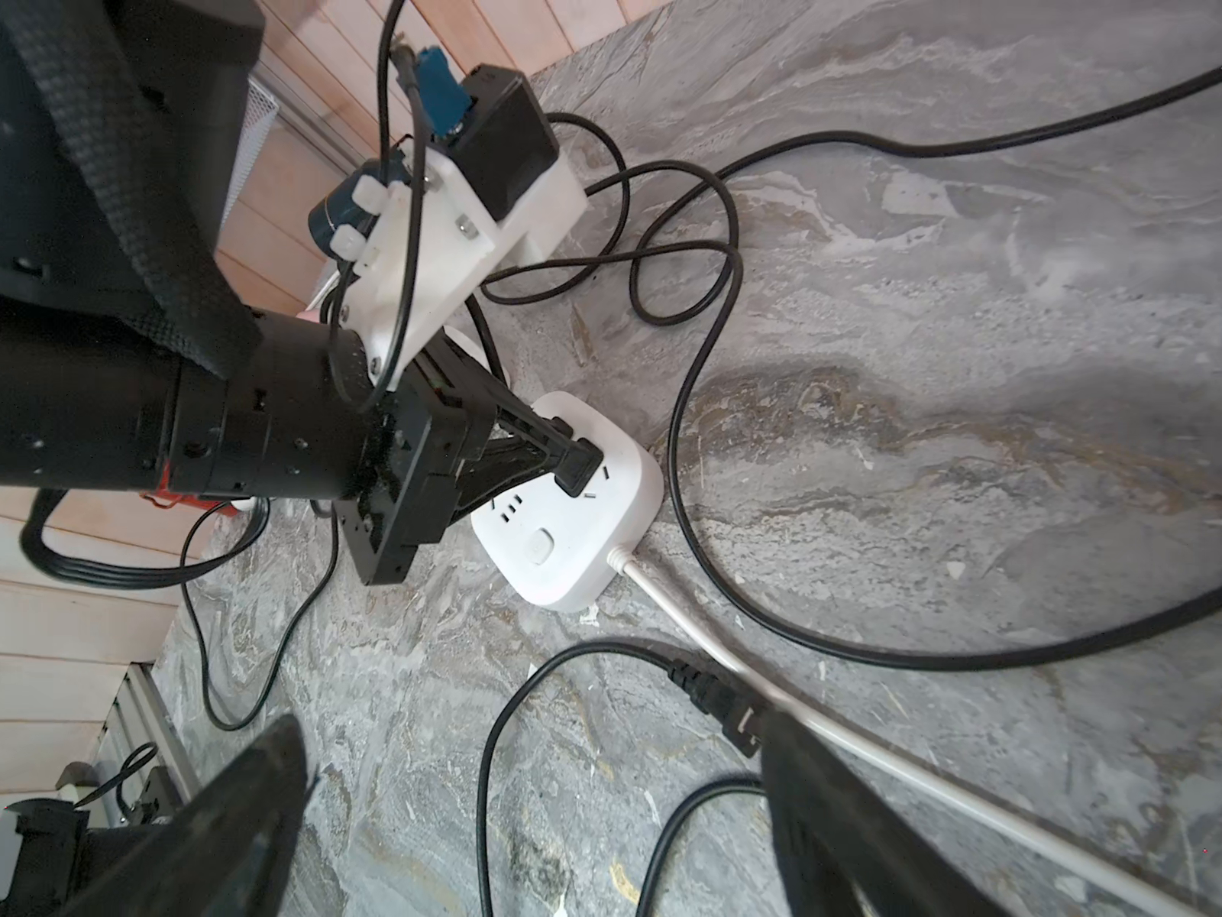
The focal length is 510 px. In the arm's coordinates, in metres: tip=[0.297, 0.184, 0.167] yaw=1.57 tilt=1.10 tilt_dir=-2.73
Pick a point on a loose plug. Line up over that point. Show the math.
Loose plug: pixel (709, 698)
Going straight down, the gripper lands at: (782, 748)
Gap right in the image ≈ -0.020 m
Gap up in the image ≈ 0.016 m
Image right, in the arm's axes = (cos(yaw), sin(yaw)) = (cos(1.57), sin(1.57)) = (0.001, 1.000)
Image up, in the arm's axes = (-sin(yaw), cos(yaw)) = (-1.000, 0.001)
Move = gap right · image right + gap up · image up = -0.020 · (0.001, 1.000) + 0.016 · (-1.000, 0.001) = (-0.016, -0.020) m
New position = tip + move = (0.297, 0.184) + (-0.016, -0.020) = (0.281, 0.164) m
Distance to move = √((-0.016)² + (-0.020)²) = 0.026 m
Lined up before the move (within 0.02 m)? 0.026 ≥ 0.02, so no
